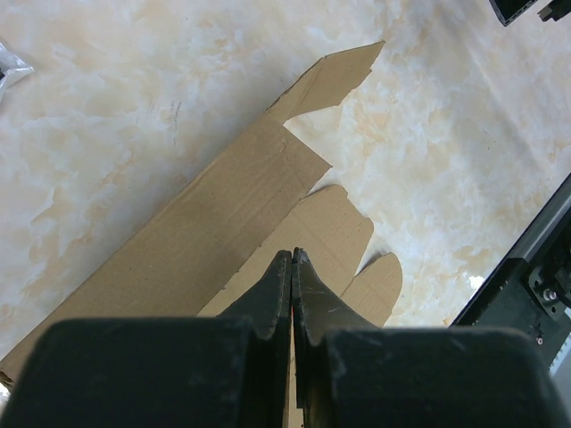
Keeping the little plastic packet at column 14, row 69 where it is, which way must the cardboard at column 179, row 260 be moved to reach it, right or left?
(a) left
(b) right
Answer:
a
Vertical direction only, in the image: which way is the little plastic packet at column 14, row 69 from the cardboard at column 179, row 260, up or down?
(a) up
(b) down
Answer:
a
